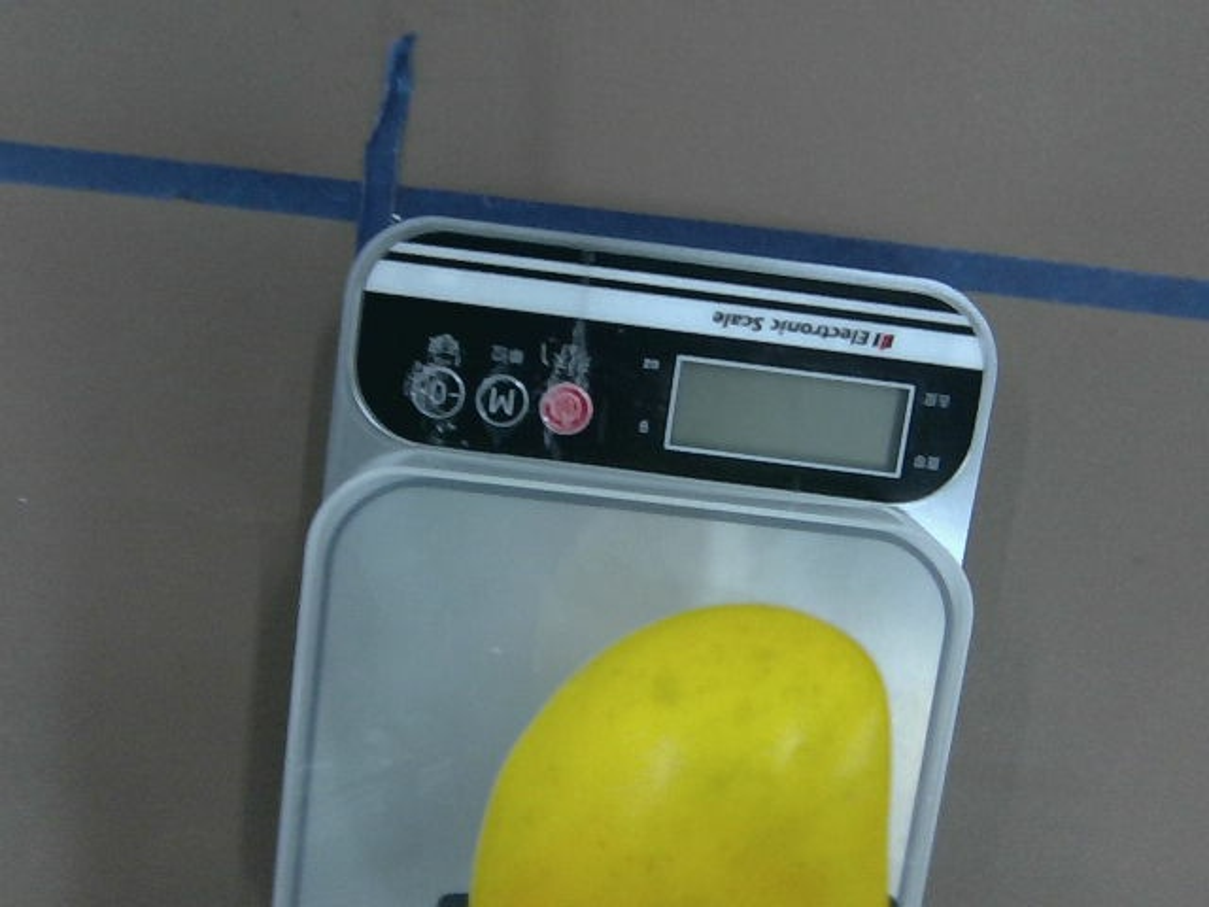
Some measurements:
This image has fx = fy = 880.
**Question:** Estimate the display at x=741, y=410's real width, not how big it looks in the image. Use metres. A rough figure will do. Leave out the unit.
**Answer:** 0.02

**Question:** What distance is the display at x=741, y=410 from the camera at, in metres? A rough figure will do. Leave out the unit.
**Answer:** 0.20

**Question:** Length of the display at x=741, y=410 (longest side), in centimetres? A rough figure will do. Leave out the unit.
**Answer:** 5

